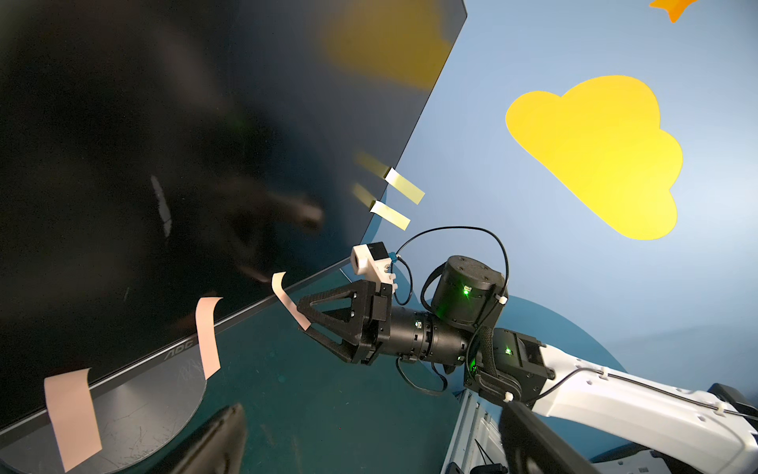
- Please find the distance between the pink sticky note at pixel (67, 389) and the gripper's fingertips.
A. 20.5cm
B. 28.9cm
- A. 20.5cm
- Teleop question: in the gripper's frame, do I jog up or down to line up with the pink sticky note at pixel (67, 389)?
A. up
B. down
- B. down
